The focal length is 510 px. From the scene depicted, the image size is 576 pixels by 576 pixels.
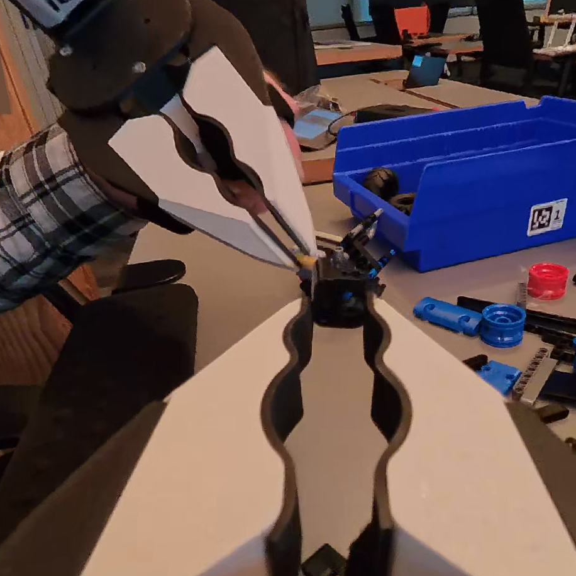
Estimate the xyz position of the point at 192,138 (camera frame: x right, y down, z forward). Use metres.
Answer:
(-0.043, -0.067, 0.255)

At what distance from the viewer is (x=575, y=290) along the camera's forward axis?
0.408m

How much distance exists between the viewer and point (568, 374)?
12.12 inches

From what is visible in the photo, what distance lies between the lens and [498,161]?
433mm

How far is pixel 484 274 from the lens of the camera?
458 millimetres

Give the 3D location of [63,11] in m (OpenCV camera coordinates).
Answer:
(-0.096, -0.117, 0.252)

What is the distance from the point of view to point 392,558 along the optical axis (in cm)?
6.8

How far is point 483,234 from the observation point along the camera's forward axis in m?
0.470

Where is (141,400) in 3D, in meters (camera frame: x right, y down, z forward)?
(-0.090, 0.074, 0.322)

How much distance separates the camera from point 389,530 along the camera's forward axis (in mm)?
67

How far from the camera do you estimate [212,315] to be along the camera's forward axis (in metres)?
0.453

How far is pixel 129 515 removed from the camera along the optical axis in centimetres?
7.1
